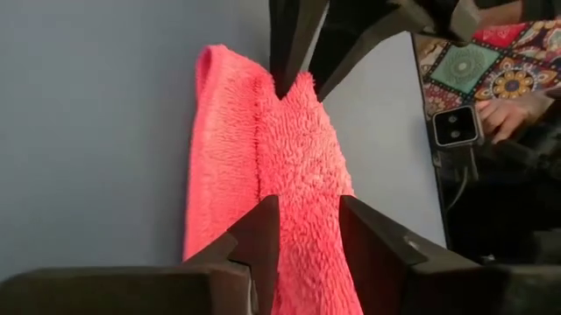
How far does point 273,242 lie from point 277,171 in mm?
51

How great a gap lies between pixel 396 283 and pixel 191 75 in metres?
0.133

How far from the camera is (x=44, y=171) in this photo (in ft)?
0.322

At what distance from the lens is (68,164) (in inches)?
4.08

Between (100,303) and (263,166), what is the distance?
0.327ft

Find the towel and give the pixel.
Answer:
(306, 197)

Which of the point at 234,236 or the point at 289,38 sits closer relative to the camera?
the point at 234,236

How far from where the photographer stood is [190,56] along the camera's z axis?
0.149 metres

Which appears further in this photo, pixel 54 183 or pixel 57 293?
pixel 54 183

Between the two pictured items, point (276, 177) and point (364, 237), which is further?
point (276, 177)

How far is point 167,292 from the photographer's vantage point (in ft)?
0.118

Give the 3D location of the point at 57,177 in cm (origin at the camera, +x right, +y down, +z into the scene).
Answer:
(-8.1, 0.6, 10.0)

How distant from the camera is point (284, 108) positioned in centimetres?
14.3

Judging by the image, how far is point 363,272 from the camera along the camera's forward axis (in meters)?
0.082

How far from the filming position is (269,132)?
0.139 meters

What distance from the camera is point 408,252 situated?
6.3cm

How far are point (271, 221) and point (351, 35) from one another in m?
0.110

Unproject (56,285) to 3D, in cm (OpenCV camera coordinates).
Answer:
(-2.9, 1.6, 3.6)
